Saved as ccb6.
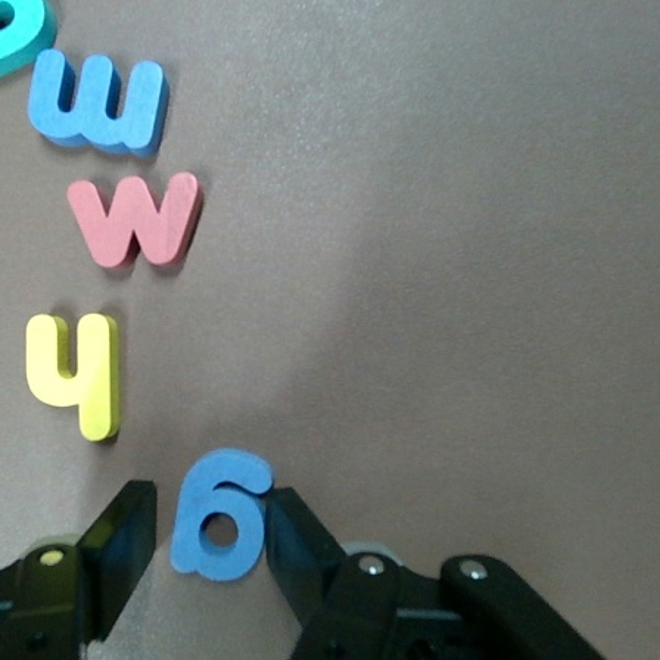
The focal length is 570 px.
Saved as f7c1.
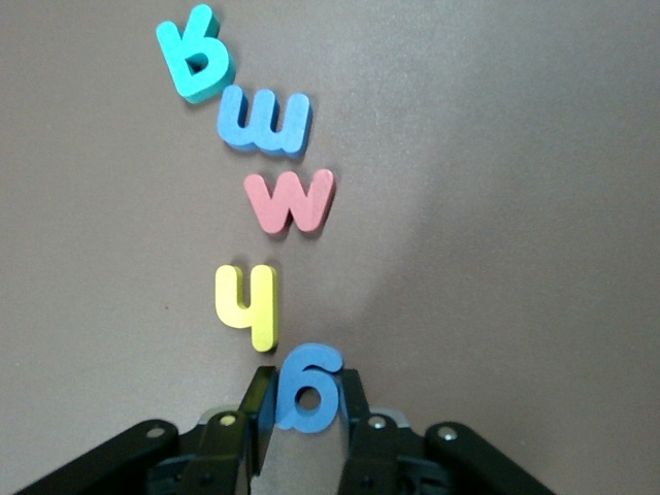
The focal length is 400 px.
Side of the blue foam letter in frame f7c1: left.
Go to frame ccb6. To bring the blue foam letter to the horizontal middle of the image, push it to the right.
